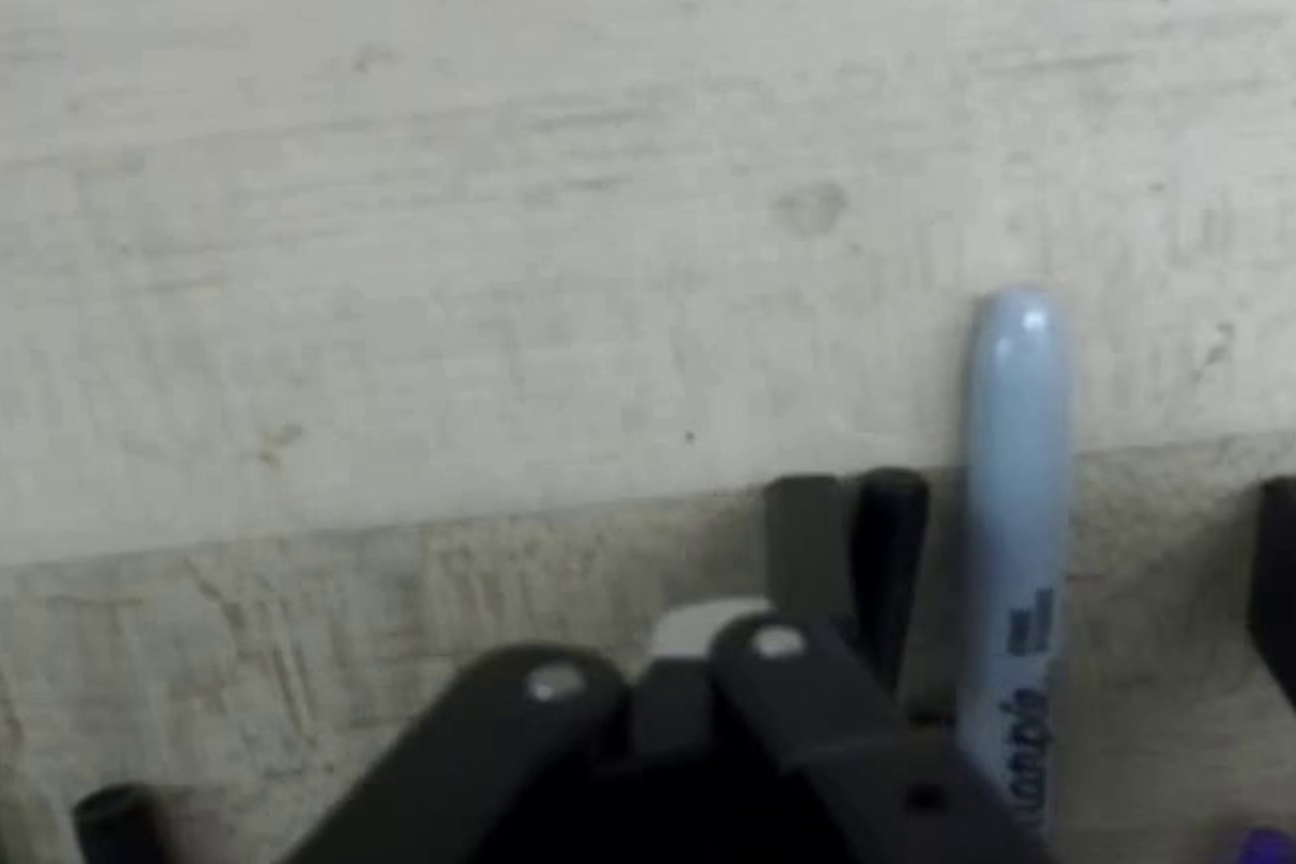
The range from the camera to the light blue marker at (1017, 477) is 16.0 cm.
